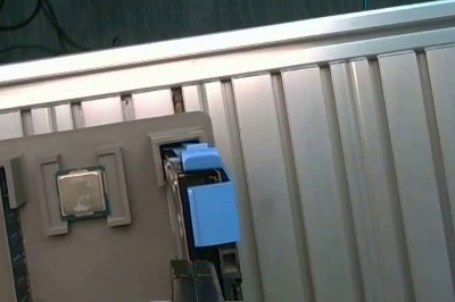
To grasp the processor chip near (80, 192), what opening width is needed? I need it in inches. The processor chip near (80, 192): about 1.3 inches.
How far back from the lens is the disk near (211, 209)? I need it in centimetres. Estimated at 19.4 centimetres.
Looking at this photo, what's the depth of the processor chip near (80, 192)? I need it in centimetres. About 33.2 centimetres.
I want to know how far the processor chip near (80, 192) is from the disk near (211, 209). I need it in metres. ~0.162 metres
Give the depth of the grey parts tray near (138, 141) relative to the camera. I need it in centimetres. The grey parts tray near (138, 141) sits about 34.7 centimetres away.
